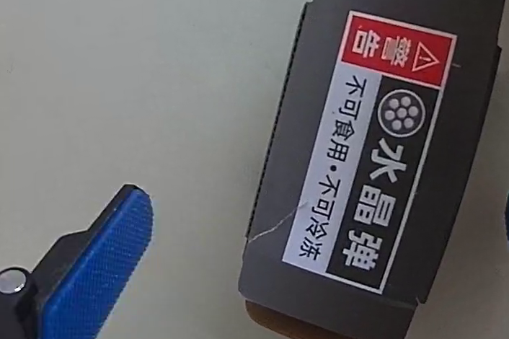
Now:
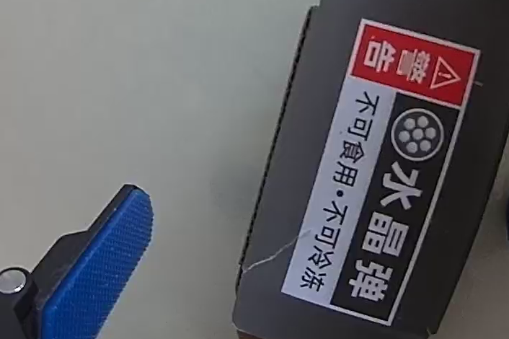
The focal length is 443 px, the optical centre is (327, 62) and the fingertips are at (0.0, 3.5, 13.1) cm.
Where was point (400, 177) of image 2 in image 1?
[387, 152]
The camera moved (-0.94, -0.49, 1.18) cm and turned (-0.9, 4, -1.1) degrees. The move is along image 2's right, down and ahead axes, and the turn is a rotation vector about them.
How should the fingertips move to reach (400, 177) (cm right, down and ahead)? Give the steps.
In image 1: (387, 152)
Lens distortion: small
With the camera's turn undone = (387, 152) rotated by (0.9, -4, 1.1) degrees = (354, 145)
Parallax in x = 354 − 400 = -46 px
Pixels from centre = 354 − 327 = 27 px
Depth = (focal length × move right − pixels from centre × move ahead) ÷ parallax = (443 × (-0.94) − 27 × 1.18) ÷ (-46) = (-416.42 − 31.86) ÷ (-46) = -448.28 ÷ (-46) = 9.7 cm
Right of the camera = (x − centre x) × depth ÷ focal length = (400 − 327) × 9.7 ÷ 443 = 1.6 cm
Down from the camera = (y − centre y) × depth ÷ focal length = (177 − 62) × 9.7 ÷ 443 = 2.5 cm
From the fingertips = (right, down, depth) − fingertips = (1.6, 2.5, 9.7) − (0.0, 3.5, 13.1) = (1.6, -1.0, -3.4) cm
Would the fingertips close on that exact spot? maybe
